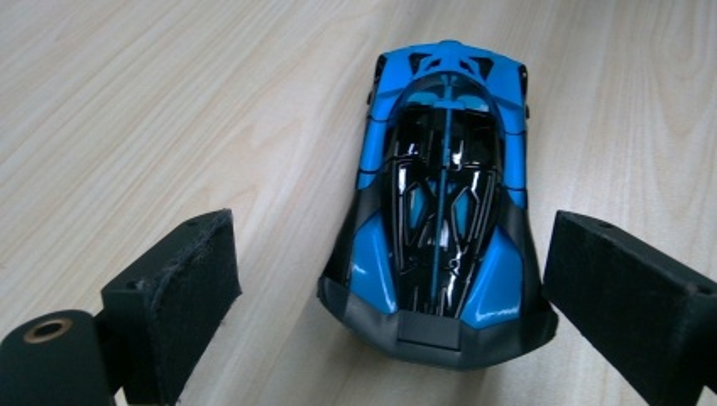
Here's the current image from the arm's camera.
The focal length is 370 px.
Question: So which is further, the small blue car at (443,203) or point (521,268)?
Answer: The small blue car at (443,203)

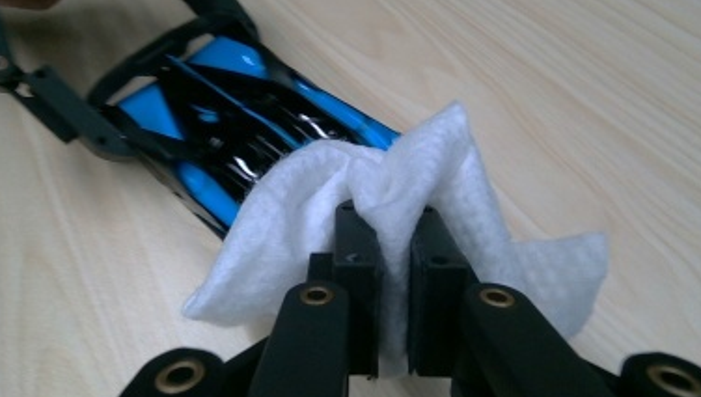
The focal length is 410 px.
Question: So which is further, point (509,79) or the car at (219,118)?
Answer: Point (509,79)

